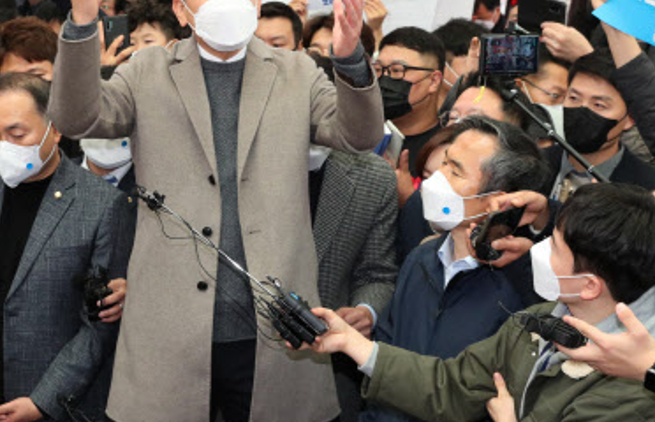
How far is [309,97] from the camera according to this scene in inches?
130

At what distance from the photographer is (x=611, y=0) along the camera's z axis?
3977mm

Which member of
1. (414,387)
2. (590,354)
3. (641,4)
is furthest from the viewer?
(641,4)

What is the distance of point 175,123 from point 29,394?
1.10 meters

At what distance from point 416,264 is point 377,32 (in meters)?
2.42

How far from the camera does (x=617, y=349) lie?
253 cm

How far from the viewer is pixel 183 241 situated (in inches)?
124

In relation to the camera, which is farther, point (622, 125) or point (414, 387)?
point (622, 125)

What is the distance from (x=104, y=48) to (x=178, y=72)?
232 cm

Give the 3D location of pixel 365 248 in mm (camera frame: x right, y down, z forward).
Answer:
(133, 134, 3914)

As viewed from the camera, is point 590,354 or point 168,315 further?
point 168,315

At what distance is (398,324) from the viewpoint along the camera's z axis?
3.48 metres

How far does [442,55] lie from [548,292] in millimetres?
2143

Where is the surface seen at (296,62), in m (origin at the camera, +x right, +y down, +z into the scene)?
(-0.10, -0.46, 3.37)

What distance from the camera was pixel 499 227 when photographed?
328 cm

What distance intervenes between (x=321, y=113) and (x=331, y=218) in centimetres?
61

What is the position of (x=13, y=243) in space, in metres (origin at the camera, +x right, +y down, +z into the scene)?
(-1.06, 0.11, 3.63)

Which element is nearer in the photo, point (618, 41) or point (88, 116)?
point (88, 116)

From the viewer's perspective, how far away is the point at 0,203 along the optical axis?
3666 mm

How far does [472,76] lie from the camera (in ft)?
15.0

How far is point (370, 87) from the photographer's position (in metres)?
3.01

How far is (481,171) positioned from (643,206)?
71cm

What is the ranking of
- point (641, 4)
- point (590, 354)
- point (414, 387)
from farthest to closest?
point (641, 4) > point (414, 387) > point (590, 354)
